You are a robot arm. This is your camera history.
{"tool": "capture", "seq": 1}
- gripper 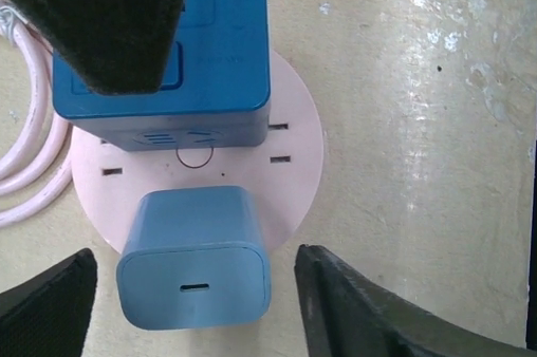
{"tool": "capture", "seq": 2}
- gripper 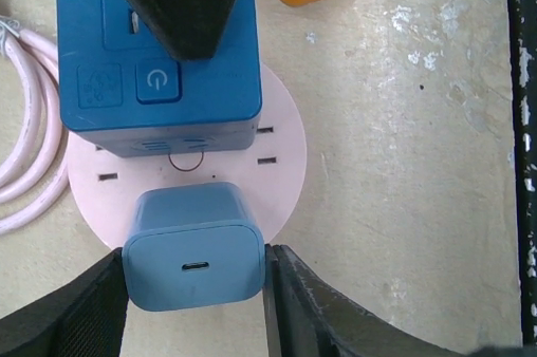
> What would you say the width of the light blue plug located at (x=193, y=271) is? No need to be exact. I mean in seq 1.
4 cm
